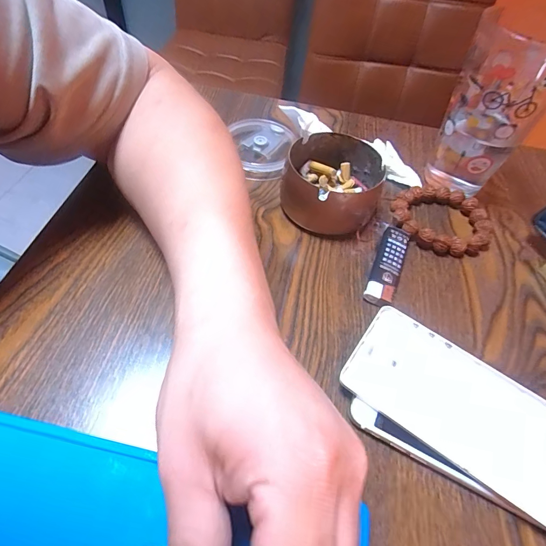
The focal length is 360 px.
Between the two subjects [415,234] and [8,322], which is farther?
[415,234]

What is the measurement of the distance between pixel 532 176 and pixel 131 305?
0.438 meters

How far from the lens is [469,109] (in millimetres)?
304

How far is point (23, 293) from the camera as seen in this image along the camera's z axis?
0.259m

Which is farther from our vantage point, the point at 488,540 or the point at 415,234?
the point at 415,234

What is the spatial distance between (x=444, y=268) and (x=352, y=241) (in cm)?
8.1

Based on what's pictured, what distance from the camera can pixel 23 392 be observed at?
0.219 meters

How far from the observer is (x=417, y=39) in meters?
0.930

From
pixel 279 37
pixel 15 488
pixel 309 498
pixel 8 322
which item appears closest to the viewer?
pixel 309 498

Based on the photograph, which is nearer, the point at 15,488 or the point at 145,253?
the point at 15,488

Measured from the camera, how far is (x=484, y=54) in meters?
0.281

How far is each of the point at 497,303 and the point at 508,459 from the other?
12.1 centimetres

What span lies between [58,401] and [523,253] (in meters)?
0.385

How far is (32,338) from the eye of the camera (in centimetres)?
24.0

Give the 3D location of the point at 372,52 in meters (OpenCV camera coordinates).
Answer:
(0.296, -0.654, 1.071)

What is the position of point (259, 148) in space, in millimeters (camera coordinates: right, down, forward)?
(-14, -128, 371)

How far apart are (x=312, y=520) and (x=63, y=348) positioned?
0.201 meters

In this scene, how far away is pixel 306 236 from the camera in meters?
0.315

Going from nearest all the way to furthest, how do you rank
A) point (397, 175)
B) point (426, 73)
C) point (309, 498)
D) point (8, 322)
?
point (309, 498) → point (8, 322) → point (397, 175) → point (426, 73)

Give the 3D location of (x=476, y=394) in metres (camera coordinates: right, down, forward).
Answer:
(0.132, 0.079, 0.234)

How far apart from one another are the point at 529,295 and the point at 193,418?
29.7 centimetres

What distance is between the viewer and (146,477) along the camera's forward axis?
19.7 centimetres

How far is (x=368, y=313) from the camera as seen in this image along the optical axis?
0.901 ft
